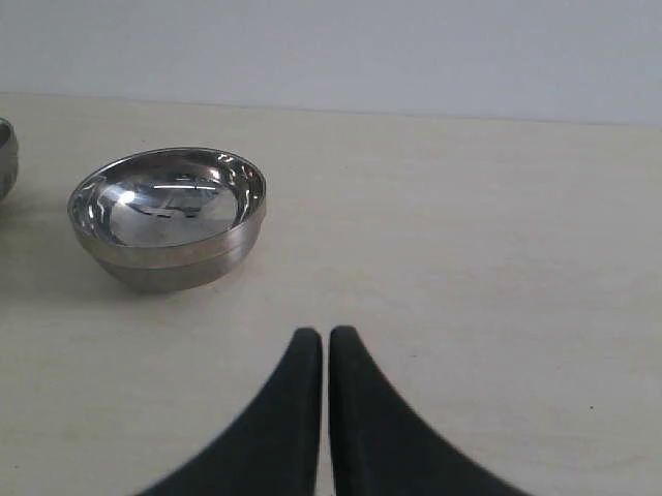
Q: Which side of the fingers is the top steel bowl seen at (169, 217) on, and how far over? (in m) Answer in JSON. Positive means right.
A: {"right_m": -0.132}
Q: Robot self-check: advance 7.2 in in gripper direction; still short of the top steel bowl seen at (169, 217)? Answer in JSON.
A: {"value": true}
